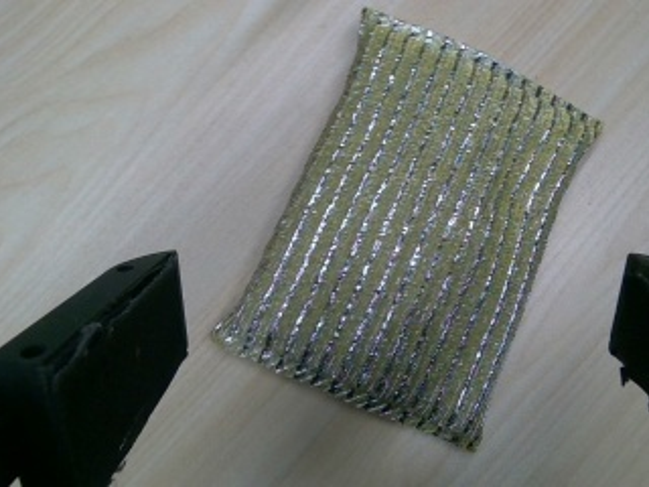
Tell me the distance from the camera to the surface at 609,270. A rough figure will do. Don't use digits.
Sixteen centimetres

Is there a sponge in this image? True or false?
True

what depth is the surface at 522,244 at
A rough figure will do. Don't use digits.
Fifteen centimetres

